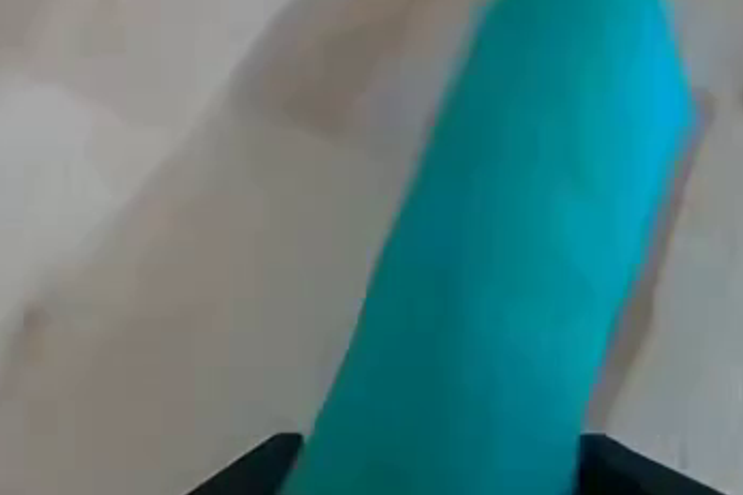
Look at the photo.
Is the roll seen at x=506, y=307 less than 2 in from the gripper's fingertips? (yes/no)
yes
